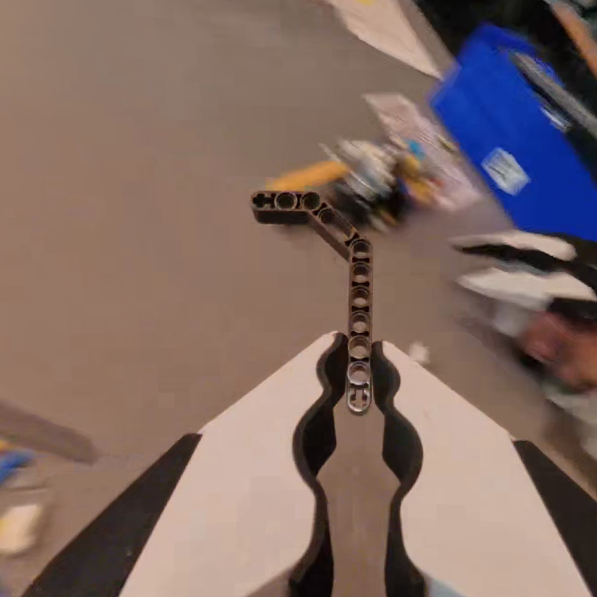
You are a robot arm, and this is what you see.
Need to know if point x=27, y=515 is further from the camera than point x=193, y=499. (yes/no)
yes
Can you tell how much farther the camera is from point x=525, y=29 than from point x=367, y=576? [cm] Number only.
363
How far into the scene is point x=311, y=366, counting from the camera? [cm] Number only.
12
